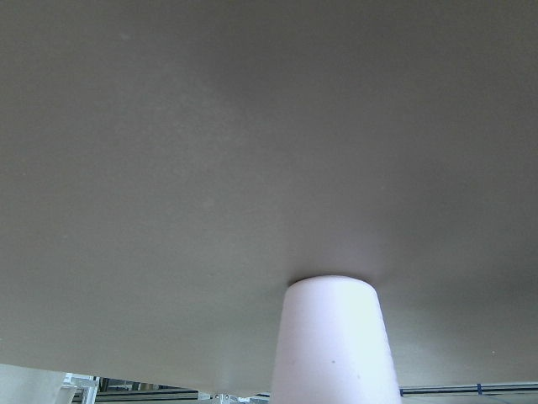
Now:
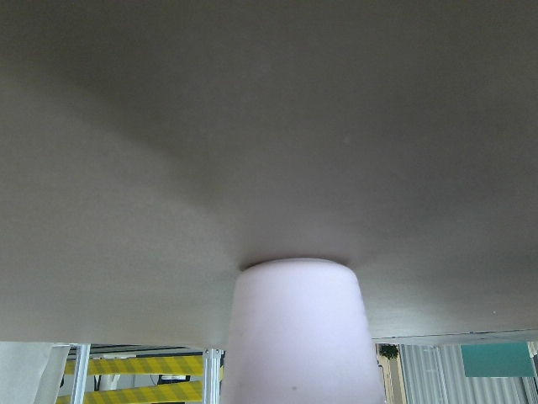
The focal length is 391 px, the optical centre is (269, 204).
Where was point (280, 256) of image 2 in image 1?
[317, 271]
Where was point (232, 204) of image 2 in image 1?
[297, 223]
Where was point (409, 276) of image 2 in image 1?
[415, 299]
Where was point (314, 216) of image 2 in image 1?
[348, 235]
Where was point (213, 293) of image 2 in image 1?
[252, 311]
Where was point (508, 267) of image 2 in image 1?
[494, 292]
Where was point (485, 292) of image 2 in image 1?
[481, 323]
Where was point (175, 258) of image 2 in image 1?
[238, 270]
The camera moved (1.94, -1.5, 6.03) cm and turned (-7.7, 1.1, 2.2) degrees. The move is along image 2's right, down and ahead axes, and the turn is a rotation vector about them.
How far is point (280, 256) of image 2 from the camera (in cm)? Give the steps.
Same point in image 1: (317, 271)
Lens distortion: small
Without the rotation = (317, 271) rotated by (7.7, -1.1, -2.2) degrees = (310, 216)
Shift in y = 216 - 256 = -40 px
Pixels from centre = 216 - 204 = 12 px
Depth = (focal length * move down - pixels from centre * move ahead) / shift = (391 * (-1.5) - 12 * 6.03) / (-40) = (-586.5 - 72.36) / (-40) = -658.86 / (-40) = 16.5 cm
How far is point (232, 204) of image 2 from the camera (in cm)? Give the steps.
Same point in image 1: (297, 223)
Lens distortion: small
Without the rotation = (297, 223) rotated by (7.7, -1.1, -2.2) degrees = (289, 169)
Shift in x = 289 - 232 = 57 px
Pixels from centre = 289 - 269 = 20 px
Depth = (focal length * move right - pixels from centre * move ahead) / shift = (391 * 1.94 - 20 * 6.03) / 57 = (758.54 - 120.6) / 57 = 637.94 / 57 = 11.2 cm
